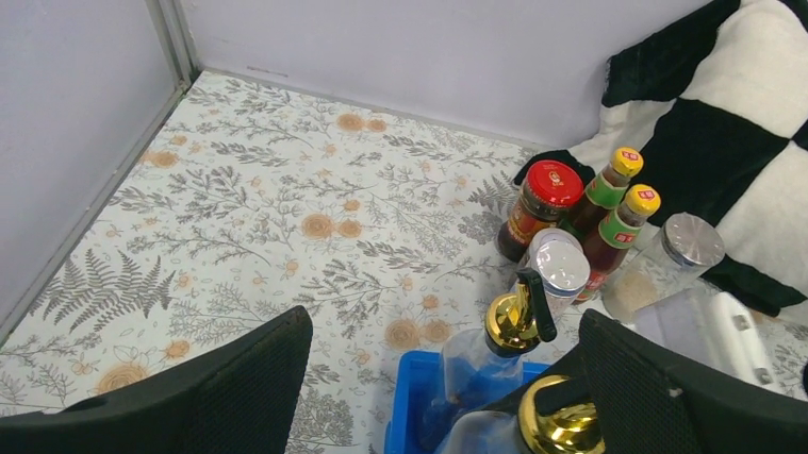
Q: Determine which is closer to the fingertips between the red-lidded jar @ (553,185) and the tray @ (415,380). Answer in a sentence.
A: The tray is nearer.
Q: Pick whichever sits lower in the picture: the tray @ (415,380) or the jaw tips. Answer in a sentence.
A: In the picture, the tray @ (415,380) appears lower than the jaw tips.
